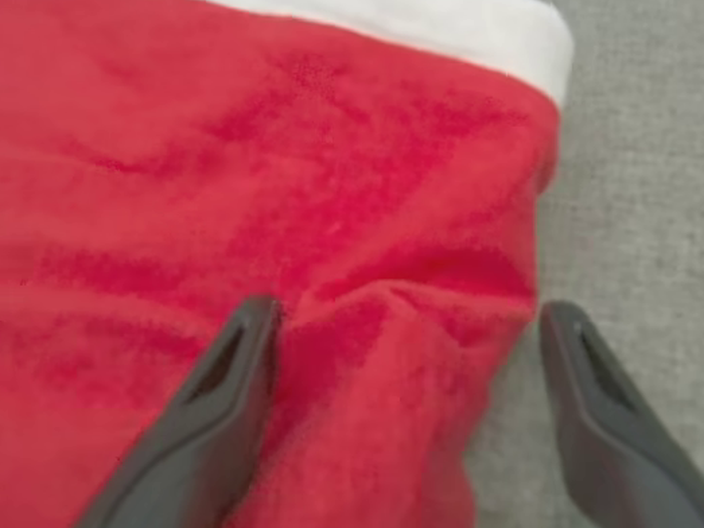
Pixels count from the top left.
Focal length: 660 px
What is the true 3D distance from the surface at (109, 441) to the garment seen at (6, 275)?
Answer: 3.3 cm or so.
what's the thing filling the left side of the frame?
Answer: red cloth with white edge
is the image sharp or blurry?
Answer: a bit blurry
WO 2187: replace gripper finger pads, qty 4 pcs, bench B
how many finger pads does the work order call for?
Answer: 4 pcs
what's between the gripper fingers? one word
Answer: cloth
